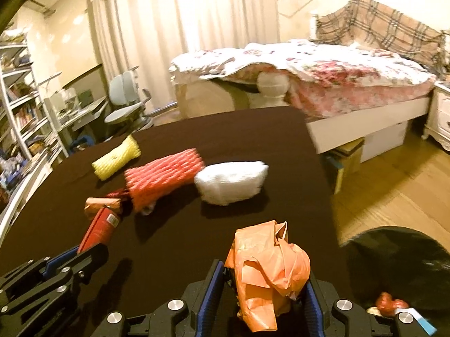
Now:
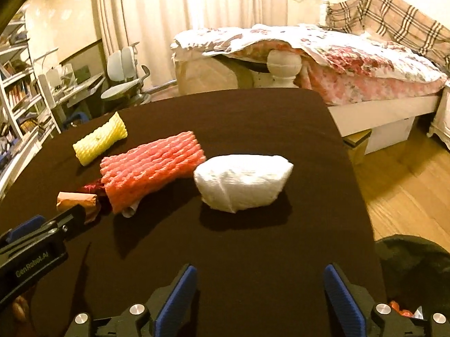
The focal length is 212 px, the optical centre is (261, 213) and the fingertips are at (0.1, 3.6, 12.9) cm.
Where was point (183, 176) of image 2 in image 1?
[187, 181]
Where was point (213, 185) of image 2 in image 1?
[209, 184]
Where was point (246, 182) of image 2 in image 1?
[232, 181]
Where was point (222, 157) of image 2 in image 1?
[216, 165]
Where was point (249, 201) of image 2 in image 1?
[236, 195]
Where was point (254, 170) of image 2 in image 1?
[238, 172]
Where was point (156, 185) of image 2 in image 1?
[168, 189]
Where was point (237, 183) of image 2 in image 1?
[226, 182]
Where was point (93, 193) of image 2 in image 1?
[117, 198]
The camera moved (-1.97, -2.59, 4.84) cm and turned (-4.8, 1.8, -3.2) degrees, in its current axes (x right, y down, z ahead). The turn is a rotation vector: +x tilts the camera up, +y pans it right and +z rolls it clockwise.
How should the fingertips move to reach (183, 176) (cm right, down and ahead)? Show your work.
Same point in image 1: (187, 181)
Lens distortion: small
With the camera's turn undone = (187, 181) rotated by (4.8, -1.8, 3.2) degrees = (181, 158)
Shift in y = 158 - 176 = -18 px
Pixels from centre = 158 - 213 = -55 px
Depth = (focal length · move down - pixels from centre · move ahead) / shift = (212 · (-2.59) - (-55) · 4.84) / (-18) = (-549.08 - (-266.2)) / (-18) = -282.88 / (-18) = 15.7 cm
Right of the camera ≈ -6.2 cm
Down from the camera ≈ -2.9 cm
From the fingertips = (right, down, depth) - fingertips = (-6.2, -2.9, 15.7) - (0.1, 3.6, 12.9) = (-6.3, -6.5, 2.8) cm
Would closing now pinch that exact spot? no
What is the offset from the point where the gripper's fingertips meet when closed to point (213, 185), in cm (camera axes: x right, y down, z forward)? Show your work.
Same point in image 1: (209, 184)
Lens distortion: small
With the camera's turn undone = (209, 184) rotated by (4.8, -1.8, 3.2) degrees = (203, 162)
Shift in y = 162 - 185 = -23 px
Pixels from centre = 162 - 213 = -51 px
Depth = (focal length · move down - pixels from centre · move ahead) / shift = (212 · (-2.59) - (-51) · 4.84) / (-23) = (-549.08 - (-246.84)) / (-23) = -302.24 / (-23) = 13.1 cm
Right of the camera ≈ -3.1 cm
Down from the camera ≈ -1.8 cm
From the fingertips = (right, down, depth) - fingertips = (-3.1, -1.8, 13.1) - (0.1, 3.6, 12.9) = (-3.2, -5.4, 0.2) cm
Would closing now pinch that exact spot? no
